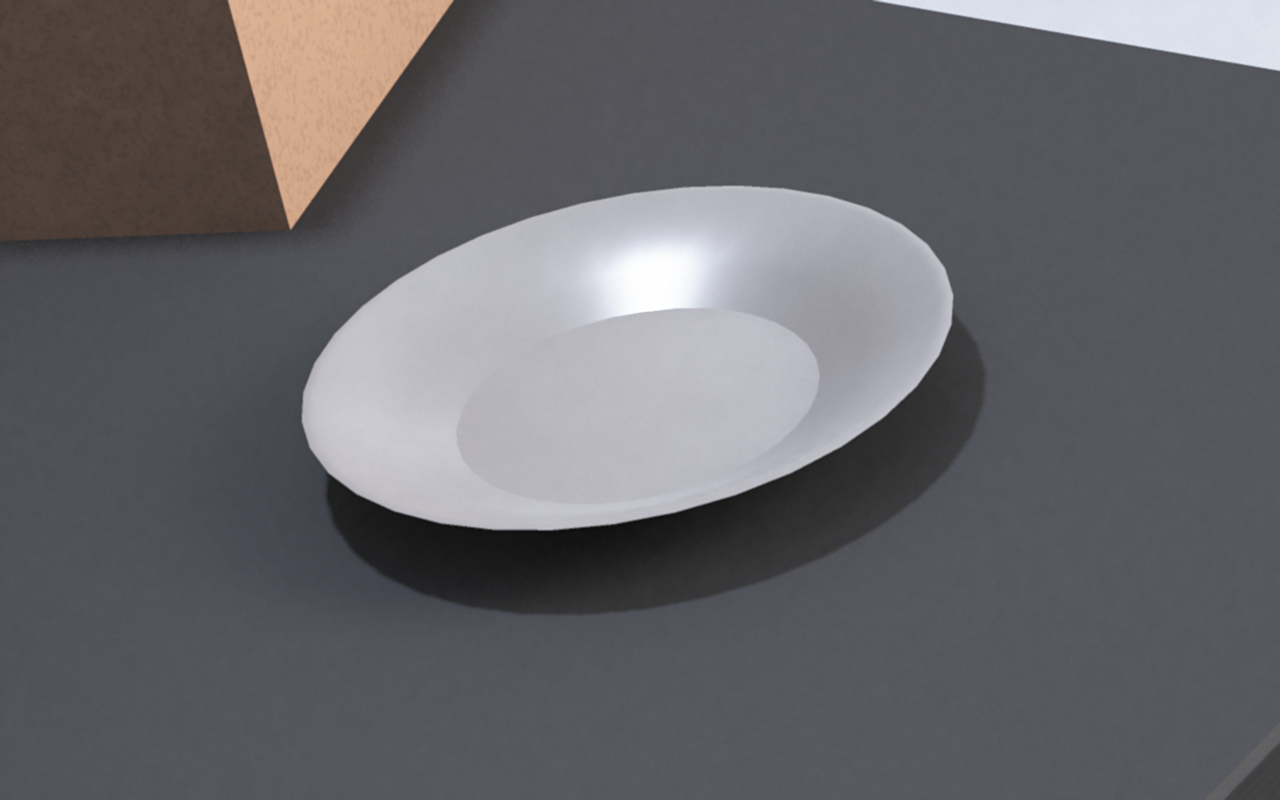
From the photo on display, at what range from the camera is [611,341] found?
0.877 metres

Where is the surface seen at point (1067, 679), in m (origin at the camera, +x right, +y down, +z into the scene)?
(0.094, 0.061, 0.717)

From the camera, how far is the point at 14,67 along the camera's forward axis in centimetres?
97.6

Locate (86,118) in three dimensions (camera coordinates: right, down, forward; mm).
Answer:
(-166, -84, 979)

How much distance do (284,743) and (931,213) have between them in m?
0.265

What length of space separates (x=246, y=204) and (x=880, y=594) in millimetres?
301

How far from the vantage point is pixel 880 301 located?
848 mm

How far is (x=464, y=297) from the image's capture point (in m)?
0.891

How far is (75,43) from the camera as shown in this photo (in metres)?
0.965

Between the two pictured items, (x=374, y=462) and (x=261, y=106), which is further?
(x=261, y=106)

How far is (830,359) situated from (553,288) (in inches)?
3.60

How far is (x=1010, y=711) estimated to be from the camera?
27.98 inches

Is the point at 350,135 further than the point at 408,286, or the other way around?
the point at 350,135

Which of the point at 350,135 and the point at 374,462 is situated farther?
the point at 350,135

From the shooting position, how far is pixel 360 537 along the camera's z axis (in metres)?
0.823

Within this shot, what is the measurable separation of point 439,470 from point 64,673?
0.107 m

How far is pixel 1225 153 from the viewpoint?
2.993 feet

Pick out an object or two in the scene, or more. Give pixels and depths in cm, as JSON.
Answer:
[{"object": "plate", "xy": [627, 358], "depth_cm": 86.7}]
